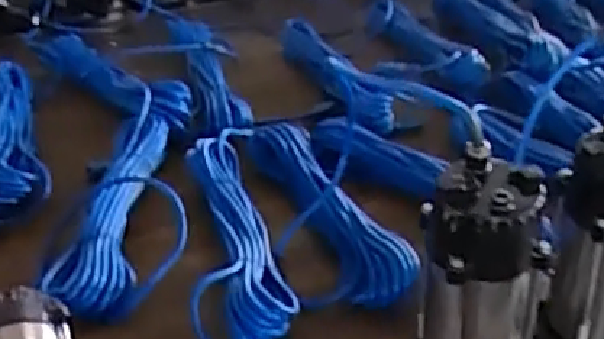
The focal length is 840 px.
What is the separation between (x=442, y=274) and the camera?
2.223ft

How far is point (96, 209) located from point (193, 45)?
519 mm

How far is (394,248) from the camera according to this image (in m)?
0.90

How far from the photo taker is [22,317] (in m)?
0.79

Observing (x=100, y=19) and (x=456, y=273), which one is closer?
(x=456, y=273)

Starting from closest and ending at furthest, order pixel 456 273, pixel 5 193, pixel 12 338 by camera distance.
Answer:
1. pixel 456 273
2. pixel 12 338
3. pixel 5 193

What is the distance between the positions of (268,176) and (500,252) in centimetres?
56.4

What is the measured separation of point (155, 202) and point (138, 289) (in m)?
0.13

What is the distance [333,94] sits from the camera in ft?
4.15

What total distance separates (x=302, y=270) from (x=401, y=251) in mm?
135

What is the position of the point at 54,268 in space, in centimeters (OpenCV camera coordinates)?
(-26.4, 10.7, 92.3)

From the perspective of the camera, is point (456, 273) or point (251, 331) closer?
point (456, 273)

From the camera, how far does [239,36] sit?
4.963 feet

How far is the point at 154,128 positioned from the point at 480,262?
2.072 ft

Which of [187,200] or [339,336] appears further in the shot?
[187,200]

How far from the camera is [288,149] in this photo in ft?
3.74

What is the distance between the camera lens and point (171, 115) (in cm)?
120.4

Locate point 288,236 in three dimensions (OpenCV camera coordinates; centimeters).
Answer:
(-1.5, 7.9, 97.8)

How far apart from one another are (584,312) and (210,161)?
1.791 feet

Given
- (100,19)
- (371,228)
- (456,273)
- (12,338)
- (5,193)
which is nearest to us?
(456,273)

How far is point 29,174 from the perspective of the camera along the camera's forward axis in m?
1.08

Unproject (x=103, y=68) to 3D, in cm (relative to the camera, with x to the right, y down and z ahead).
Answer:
(-30.6, -15.5, 135.0)

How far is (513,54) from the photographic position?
1.28 metres
